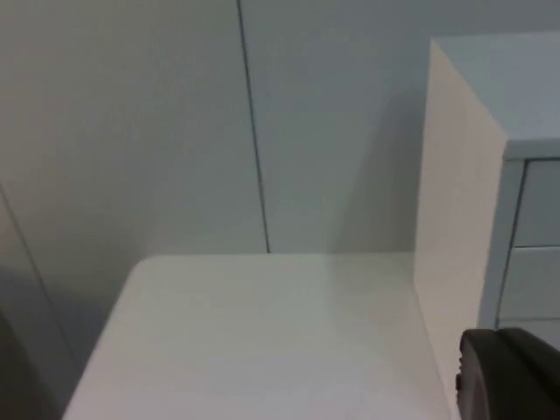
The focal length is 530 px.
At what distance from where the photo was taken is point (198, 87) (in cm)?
68.8

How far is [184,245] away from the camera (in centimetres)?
83.3

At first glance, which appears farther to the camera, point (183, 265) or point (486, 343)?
point (183, 265)

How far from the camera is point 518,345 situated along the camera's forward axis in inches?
4.19

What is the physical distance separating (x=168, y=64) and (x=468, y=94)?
38.0cm

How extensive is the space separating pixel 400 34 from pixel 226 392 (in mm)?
467

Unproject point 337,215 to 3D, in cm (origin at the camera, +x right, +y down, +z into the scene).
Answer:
(8.0, -0.6, 79.1)

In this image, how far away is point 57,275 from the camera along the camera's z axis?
87.7cm

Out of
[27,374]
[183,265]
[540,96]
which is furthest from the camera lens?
[27,374]

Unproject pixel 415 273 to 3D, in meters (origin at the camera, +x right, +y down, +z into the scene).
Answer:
(0.182, 0.074, 0.743)

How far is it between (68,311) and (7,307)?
0.105 metres

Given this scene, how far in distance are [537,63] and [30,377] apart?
3.225ft

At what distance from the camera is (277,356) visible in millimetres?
664

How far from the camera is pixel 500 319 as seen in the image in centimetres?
45.5

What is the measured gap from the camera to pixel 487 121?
41.2 centimetres

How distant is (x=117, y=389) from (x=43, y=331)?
387 mm

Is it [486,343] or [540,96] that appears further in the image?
[540,96]

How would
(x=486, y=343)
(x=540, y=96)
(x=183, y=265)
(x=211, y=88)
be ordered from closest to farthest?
(x=486, y=343) < (x=540, y=96) < (x=211, y=88) < (x=183, y=265)

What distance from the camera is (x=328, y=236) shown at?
81.3 cm

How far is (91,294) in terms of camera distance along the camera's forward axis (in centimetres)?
89.7

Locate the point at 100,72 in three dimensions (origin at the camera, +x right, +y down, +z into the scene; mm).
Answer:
(-232, -187, 685)

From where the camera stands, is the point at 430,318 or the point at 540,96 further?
the point at 430,318

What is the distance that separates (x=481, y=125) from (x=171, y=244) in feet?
1.759
